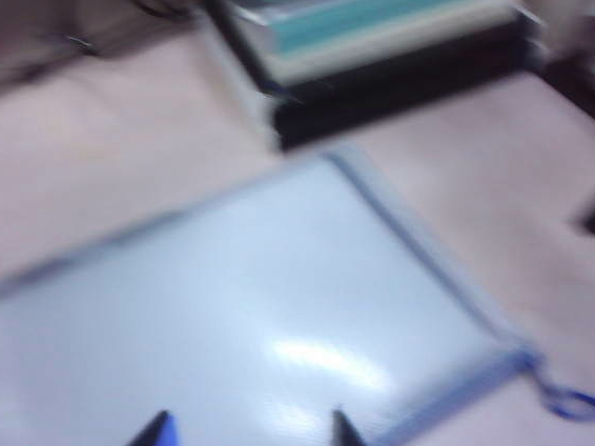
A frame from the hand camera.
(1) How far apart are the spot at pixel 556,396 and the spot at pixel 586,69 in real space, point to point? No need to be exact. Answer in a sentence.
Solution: In the real scene, the spot at pixel 556,396 and the spot at pixel 586,69 are separated by 13 inches, point to point.
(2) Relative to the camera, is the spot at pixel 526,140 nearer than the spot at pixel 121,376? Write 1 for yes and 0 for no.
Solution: 0
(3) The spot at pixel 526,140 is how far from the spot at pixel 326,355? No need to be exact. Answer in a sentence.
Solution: The segment joining the spot at pixel 326,355 and the spot at pixel 526,140 has a length of 11 inches.
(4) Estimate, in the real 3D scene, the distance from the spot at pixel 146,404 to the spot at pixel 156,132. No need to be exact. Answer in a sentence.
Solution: The distance of the spot at pixel 146,404 from the spot at pixel 156,132 is about 10 inches.
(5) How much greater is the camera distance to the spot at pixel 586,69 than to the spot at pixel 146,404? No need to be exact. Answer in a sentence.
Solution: Behind the spot at pixel 146,404, at a greater camera distance, sits the spot at pixel 586,69, by 7 inches.
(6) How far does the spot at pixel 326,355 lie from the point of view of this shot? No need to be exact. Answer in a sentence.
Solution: The distance between the lens and the spot at pixel 326,355 is 12 inches.
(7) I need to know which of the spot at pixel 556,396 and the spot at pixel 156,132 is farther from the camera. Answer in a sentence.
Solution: Between the spot at pixel 556,396 and the spot at pixel 156,132, the one lying at greater depth is the spot at pixel 156,132.
